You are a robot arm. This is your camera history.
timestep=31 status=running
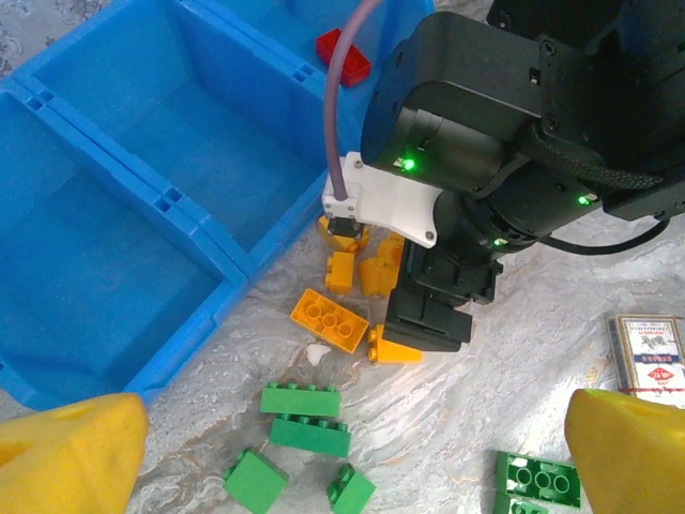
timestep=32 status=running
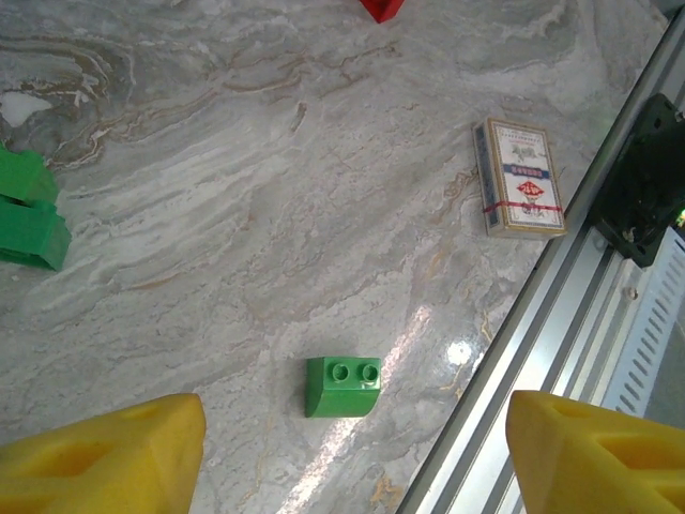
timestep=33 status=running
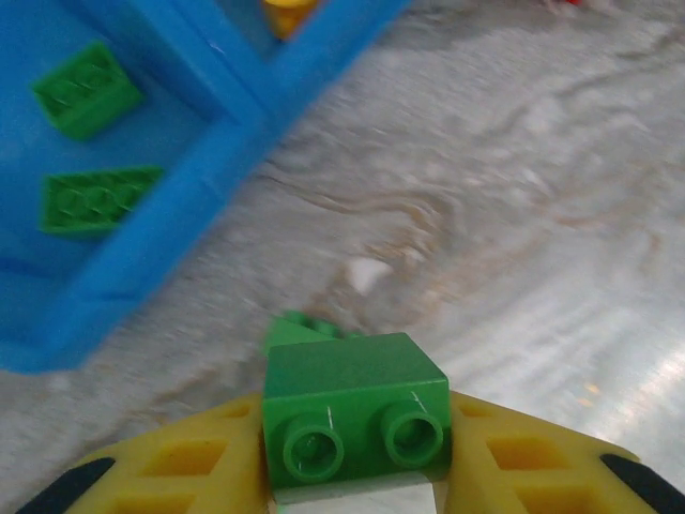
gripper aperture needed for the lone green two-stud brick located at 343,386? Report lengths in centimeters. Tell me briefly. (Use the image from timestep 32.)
Probably around 4.1 centimeters.
